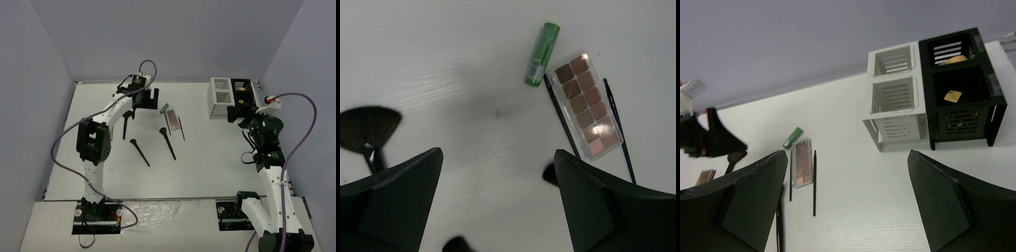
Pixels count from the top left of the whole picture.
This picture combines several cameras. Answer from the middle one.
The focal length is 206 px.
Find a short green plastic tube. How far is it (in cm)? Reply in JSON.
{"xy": [542, 53], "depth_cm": 22.4}
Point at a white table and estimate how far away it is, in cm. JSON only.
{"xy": [472, 68], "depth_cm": 22.8}
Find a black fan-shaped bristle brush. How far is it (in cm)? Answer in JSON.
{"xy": [369, 126], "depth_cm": 22.0}
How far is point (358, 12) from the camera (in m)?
0.201
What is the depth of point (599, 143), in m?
0.270
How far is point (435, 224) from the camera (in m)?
0.258
